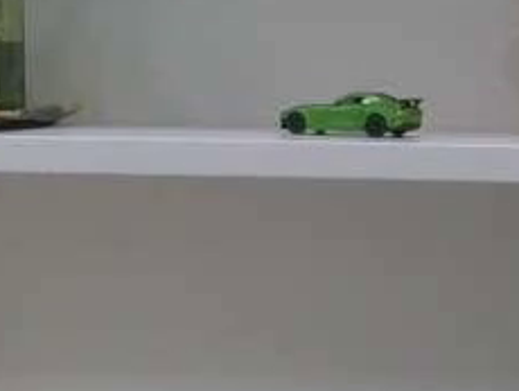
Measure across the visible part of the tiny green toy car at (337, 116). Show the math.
Actual span ≈ 8.3 cm
Opposite edges: (278, 116), (423, 116)
Span in pixels = 423 − 278 = 145 px
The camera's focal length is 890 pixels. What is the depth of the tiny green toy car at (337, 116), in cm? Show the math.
Distance from the camera = focal length × actual span / span in pixels = 890 × 8.3 / 145 = 50.9 cm
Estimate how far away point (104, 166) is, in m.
0.446
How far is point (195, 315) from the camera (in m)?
0.707
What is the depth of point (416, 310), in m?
0.704
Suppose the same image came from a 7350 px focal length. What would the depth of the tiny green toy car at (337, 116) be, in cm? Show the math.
Distance from the camera = focal length × actual span / span in pixels = 7350 × 8.3 / 145 = 420.7 cm
